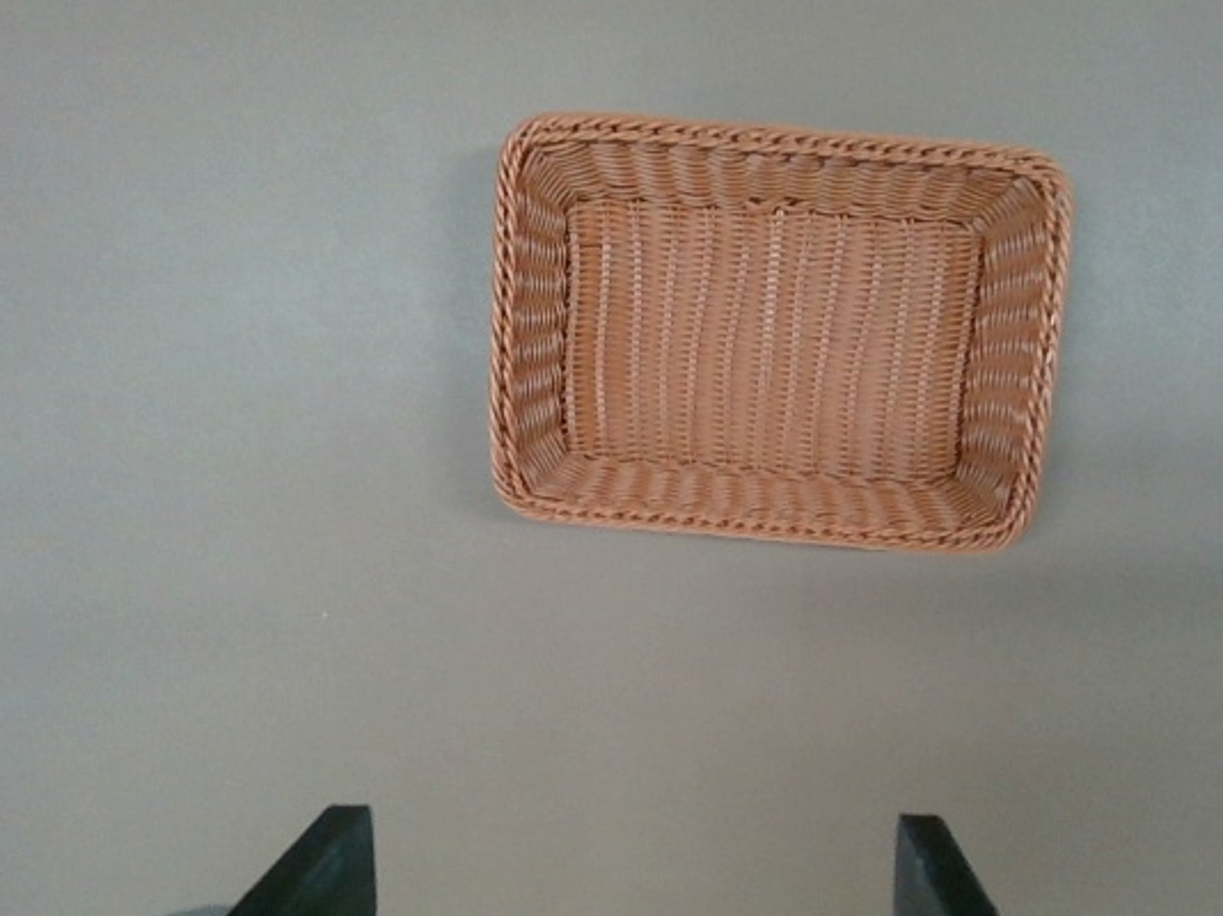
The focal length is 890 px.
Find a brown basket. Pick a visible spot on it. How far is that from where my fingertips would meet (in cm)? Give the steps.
Where the fingertips would meet: at (636, 863), depth ~ 16.4 cm
Brown basket: at (768, 333), depth ~ 59.7 cm
Ahead = object depth - fingertip depth = 59.7 - 16.4 = 43.3 cm
Right of the fingertips ~ 6.2 cm
Down from the fingertips ~ -19.3 cm
Total distance = sqrt(ahead**2 + right**2 + down**2) = sqrt(43.3**2 + 6.2**2 + (-19.3)**2) = 47.8 cm
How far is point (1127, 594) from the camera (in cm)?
62.8
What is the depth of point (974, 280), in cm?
58.7
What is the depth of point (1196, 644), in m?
0.634
